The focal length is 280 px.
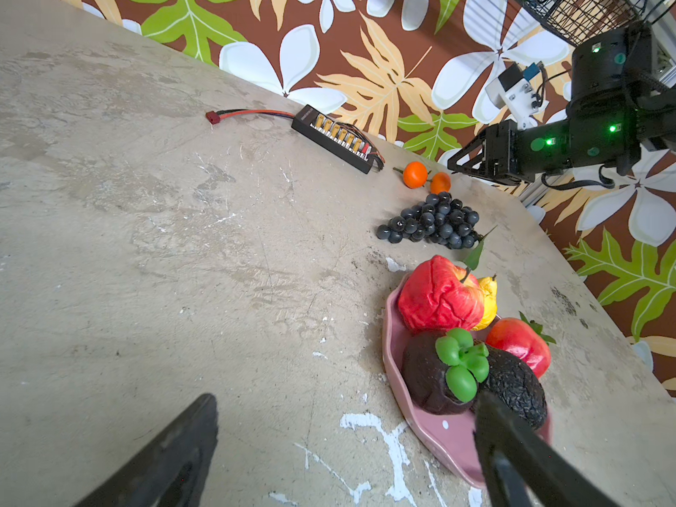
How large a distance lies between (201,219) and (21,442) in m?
0.17

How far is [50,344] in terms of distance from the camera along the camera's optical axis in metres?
0.17

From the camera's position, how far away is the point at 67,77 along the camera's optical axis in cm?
29.6

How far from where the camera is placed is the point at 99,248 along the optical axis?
21.0 centimetres

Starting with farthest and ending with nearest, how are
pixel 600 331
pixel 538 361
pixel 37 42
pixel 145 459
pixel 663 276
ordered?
1. pixel 663 276
2. pixel 600 331
3. pixel 37 42
4. pixel 538 361
5. pixel 145 459

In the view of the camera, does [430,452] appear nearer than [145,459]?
No

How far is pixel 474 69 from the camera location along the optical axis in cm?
54.8

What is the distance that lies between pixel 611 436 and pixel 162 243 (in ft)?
1.76

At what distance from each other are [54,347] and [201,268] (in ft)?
0.31

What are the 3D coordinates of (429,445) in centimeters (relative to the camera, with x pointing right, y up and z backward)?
(6.9, -13.6, -21.4)

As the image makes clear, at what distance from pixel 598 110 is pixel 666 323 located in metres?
0.52

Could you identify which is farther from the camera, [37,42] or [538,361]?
[37,42]

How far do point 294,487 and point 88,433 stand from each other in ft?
0.38

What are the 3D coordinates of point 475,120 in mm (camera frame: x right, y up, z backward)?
(311, 282, -631)

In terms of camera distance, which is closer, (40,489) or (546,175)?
(40,489)

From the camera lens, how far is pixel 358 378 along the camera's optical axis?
0.783 feet

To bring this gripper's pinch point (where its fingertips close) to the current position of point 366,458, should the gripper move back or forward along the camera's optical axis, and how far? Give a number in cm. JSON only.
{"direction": "forward", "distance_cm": 10.9}

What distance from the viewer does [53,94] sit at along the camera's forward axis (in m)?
0.28

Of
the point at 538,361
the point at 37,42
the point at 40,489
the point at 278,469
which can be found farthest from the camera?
the point at 37,42

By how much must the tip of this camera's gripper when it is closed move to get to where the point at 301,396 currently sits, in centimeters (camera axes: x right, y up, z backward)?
(-3.0, -4.8, -11.4)

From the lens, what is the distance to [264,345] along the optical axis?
22.0 cm

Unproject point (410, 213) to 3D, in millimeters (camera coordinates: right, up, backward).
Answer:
(98, 50, -377)

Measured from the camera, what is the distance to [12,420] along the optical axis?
5.69 inches

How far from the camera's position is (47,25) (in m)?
0.33

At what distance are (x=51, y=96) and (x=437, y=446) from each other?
43.9 centimetres

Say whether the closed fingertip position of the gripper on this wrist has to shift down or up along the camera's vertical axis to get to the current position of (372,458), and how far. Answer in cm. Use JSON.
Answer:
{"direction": "down", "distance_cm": 8.9}

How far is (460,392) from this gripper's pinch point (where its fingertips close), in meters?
0.14
